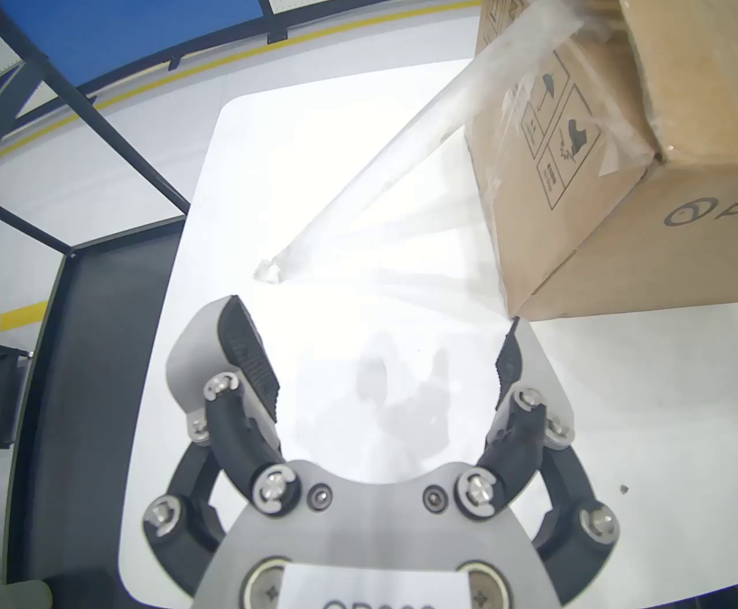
Looking at this photo, would you say the spot at x=472, y=285 is nearer to the camera than the spot at x=533, y=499? Write 1 for yes and 0 for no.
0
What depth does the camera see the spot at x=467, y=43 at, in cm?
141.4 cm
Work out which of the spot at x=354, y=467 and the spot at x=72, y=293 is closer to the camera.
the spot at x=354, y=467
What is the distance between the spot at x=354, y=467 and the spot at x=467, y=43, measured point to point, in cm?
204.1 cm
What's the range from the camera to the spot at x=609, y=501, in cm?
17.2 cm
How far away does the spot at x=174, y=233 sit from the point where this was shot, in cm?
62.3 cm
